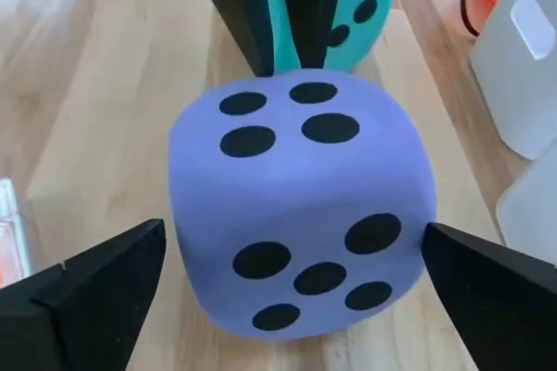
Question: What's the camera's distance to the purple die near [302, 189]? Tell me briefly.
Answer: Depth: 0.092m.

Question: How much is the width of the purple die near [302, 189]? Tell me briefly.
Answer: Best guess: 0.074m.

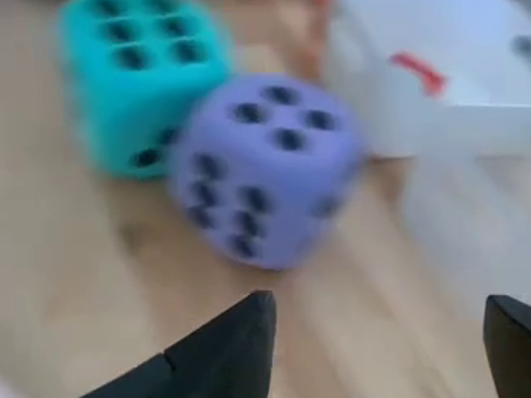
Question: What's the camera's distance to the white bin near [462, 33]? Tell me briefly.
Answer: Depth: 0.474m.

